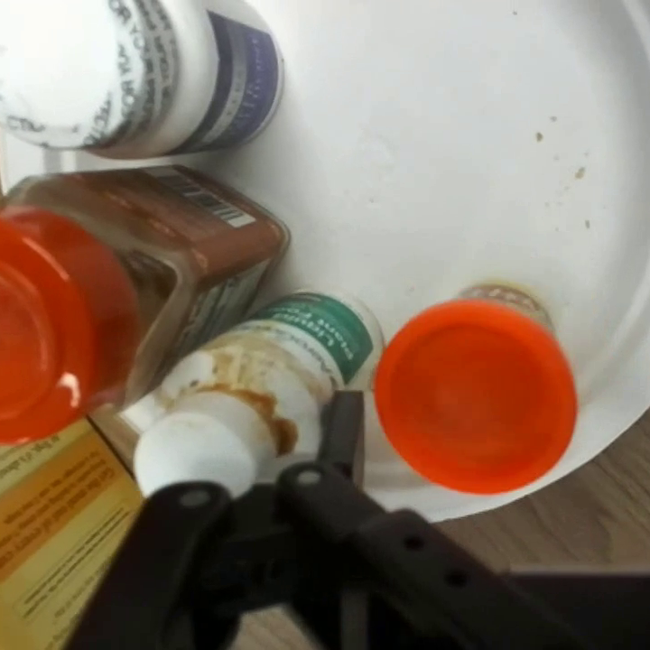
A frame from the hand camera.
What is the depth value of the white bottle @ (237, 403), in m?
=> 0.139 m
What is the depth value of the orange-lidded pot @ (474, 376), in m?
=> 0.166 m
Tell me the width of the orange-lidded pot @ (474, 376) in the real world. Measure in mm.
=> 50 mm
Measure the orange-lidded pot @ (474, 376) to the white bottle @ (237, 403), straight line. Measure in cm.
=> 5.9 cm
